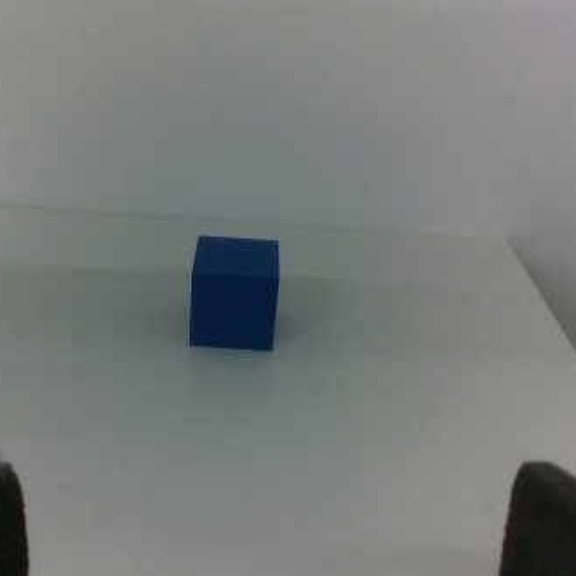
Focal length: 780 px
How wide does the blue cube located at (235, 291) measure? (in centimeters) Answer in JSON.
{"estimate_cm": 5.0}
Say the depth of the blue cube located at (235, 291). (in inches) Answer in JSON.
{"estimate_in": 18.0}
